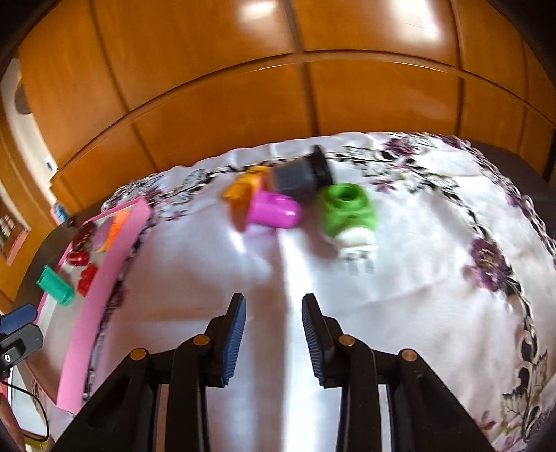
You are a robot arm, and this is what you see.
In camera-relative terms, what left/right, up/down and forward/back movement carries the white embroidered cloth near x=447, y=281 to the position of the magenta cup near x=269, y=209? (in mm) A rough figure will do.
left 145, then up 61, then forward 53
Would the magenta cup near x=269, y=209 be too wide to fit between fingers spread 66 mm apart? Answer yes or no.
No.
